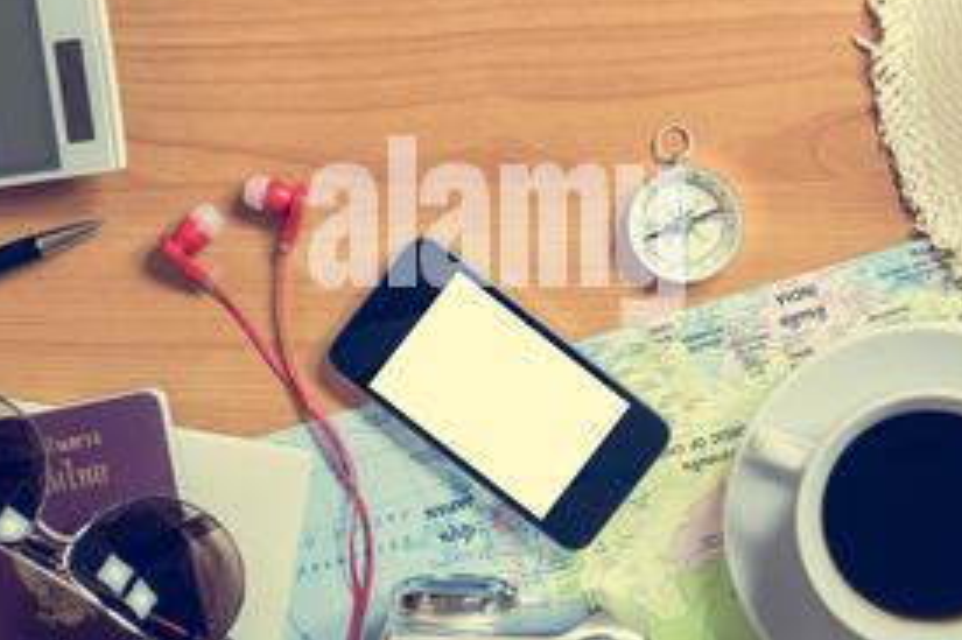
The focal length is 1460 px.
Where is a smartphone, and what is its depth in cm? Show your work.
Pixel: (498, 393)
Edge pixels: (372, 292), (627, 494)
Size in the image = √((627 - 372)² + (494 - 292)²) = 325 px
Physical size ≈ 11.9 cm
Depth = focal length · physical size / size in the image = 1460 · 11.9 / 325 = 53.5 cm
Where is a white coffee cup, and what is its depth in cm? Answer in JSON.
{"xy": [855, 603], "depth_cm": 47.0}
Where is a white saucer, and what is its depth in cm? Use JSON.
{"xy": [788, 578], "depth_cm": 50.6}
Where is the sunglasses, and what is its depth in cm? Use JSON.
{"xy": [96, 561], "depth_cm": 52.3}
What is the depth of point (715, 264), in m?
0.529
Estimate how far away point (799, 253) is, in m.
0.534
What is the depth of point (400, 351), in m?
0.536
